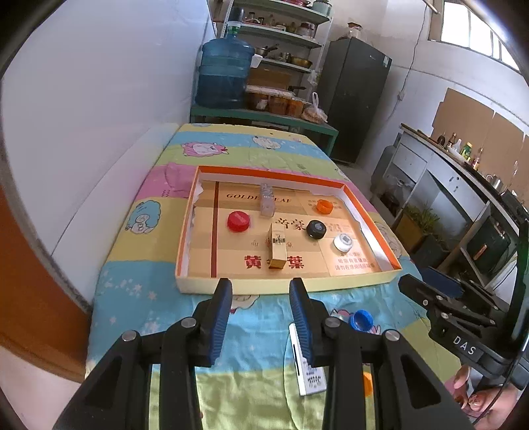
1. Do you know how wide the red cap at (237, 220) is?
2.9 cm
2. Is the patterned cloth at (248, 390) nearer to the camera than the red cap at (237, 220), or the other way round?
the patterned cloth
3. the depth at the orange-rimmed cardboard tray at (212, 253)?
24.0 cm
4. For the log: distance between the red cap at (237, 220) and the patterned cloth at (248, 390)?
20.4 cm
